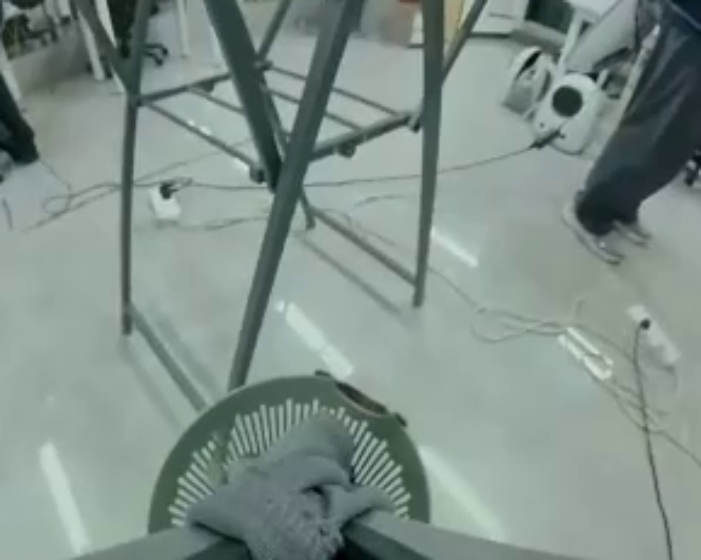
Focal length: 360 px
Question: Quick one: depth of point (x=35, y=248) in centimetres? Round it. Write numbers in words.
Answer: One hundred one centimetres.

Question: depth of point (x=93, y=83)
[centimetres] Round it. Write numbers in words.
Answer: Two hundred twenty-one centimetres.

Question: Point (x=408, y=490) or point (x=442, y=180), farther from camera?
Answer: Point (x=442, y=180).

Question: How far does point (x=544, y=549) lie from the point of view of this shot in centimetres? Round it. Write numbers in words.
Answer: Sixty-one centimetres.

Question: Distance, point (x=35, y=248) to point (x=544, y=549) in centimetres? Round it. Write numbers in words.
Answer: One hundred seventy centimetres.

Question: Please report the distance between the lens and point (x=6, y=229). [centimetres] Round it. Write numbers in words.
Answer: One hundred six centimetres.

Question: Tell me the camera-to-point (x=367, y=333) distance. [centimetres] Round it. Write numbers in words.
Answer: Ninety-four centimetres.

